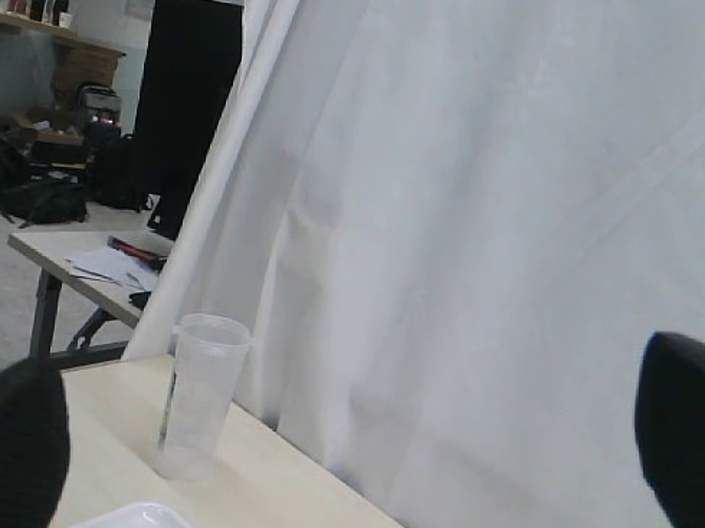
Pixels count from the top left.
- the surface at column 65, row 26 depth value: 4.62 metres
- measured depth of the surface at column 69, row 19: 4.71 metres
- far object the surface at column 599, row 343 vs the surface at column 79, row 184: The surface at column 79, row 184
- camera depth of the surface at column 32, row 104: 4.82 metres
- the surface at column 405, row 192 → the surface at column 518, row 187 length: 0.14 metres
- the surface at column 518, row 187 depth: 0.81 metres
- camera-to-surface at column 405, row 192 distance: 0.89 metres
